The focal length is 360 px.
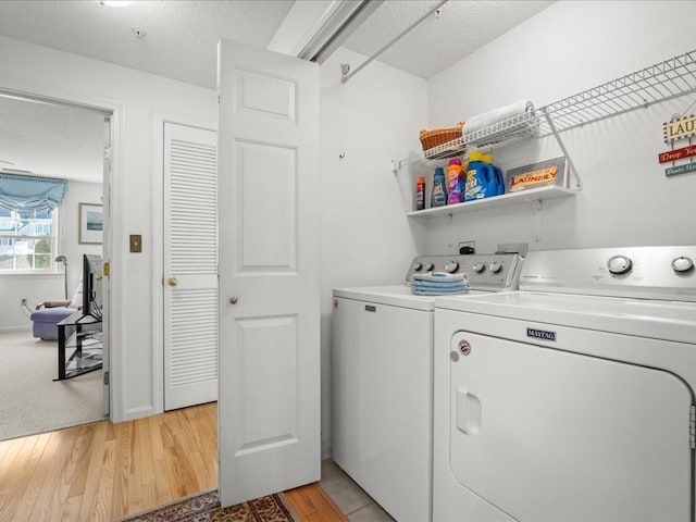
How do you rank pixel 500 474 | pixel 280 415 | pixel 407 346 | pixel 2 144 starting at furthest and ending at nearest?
pixel 2 144 > pixel 280 415 > pixel 407 346 > pixel 500 474

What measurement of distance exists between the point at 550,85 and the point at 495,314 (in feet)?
4.26

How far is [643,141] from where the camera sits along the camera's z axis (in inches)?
55.5

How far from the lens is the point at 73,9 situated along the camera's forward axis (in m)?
1.84

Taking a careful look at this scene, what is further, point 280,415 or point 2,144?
point 2,144

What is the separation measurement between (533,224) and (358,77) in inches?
50.0

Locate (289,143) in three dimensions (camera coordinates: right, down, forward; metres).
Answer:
(-0.27, -0.55, 1.67)

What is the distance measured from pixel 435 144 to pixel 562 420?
1.50m

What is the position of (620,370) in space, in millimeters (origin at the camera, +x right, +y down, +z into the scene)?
(611, 245, 808)

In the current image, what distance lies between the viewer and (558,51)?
169 cm

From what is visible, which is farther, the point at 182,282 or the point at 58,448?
the point at 182,282

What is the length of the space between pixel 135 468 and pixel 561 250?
2.30m

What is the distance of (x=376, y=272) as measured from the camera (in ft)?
7.02

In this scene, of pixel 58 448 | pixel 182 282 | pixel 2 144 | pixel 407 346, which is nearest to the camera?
pixel 407 346

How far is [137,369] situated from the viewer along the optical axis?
2.43m

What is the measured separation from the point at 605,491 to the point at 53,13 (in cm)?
298

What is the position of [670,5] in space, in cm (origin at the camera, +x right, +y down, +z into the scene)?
(120, -95, 134)

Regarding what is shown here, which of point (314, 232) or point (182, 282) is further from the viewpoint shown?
point (182, 282)

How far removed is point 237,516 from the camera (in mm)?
1480

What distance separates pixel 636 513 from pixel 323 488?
4.14ft

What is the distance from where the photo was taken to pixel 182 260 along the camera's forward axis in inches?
104

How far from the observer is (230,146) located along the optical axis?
1.54 metres

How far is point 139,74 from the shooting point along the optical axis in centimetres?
247
